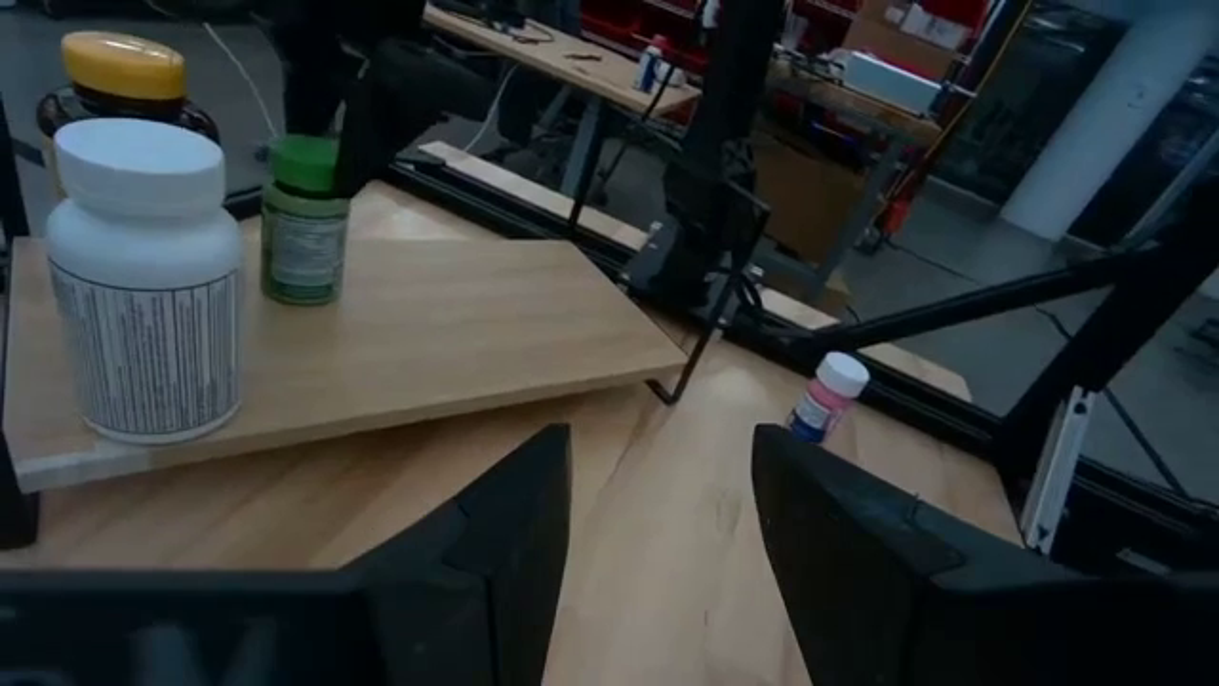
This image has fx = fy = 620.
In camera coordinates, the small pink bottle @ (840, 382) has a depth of 0.50 metres.
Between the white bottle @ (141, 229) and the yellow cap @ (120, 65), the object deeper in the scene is the yellow cap.
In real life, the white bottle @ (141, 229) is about 0.14 metres long.
